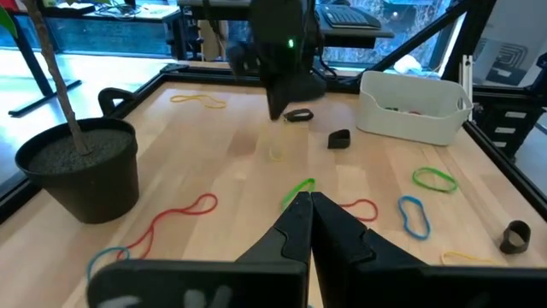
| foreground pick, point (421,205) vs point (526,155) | point (421,205) |
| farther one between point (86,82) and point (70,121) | point (86,82) |
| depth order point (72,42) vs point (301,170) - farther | point (72,42) |
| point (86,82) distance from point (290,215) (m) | 3.50 |
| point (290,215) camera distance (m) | 0.08 |
